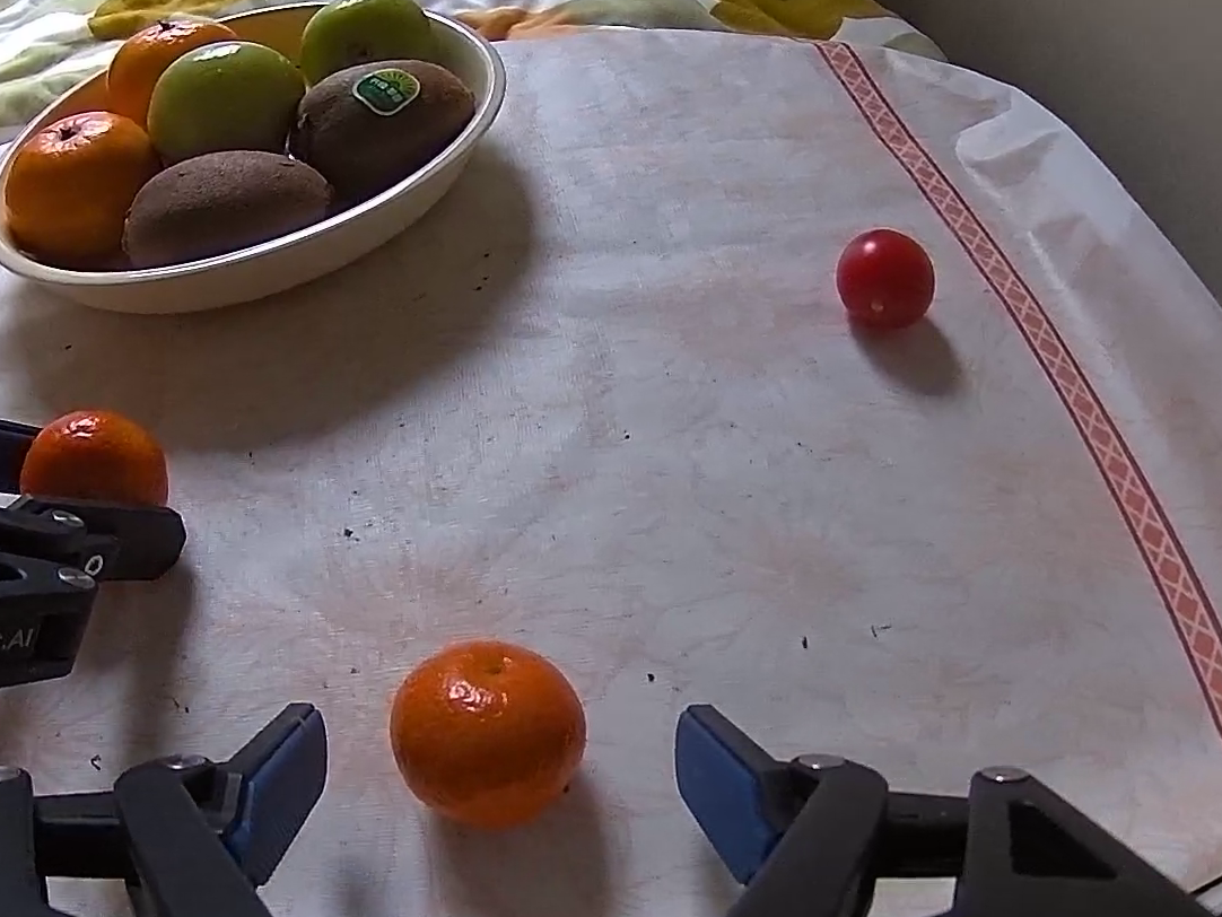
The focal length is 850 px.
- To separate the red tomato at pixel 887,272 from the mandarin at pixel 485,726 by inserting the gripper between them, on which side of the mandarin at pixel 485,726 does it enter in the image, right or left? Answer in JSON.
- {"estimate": "right"}
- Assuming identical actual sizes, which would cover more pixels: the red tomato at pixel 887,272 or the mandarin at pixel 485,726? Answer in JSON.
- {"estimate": "the mandarin"}
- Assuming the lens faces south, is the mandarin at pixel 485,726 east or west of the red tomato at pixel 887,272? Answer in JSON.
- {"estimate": "east"}
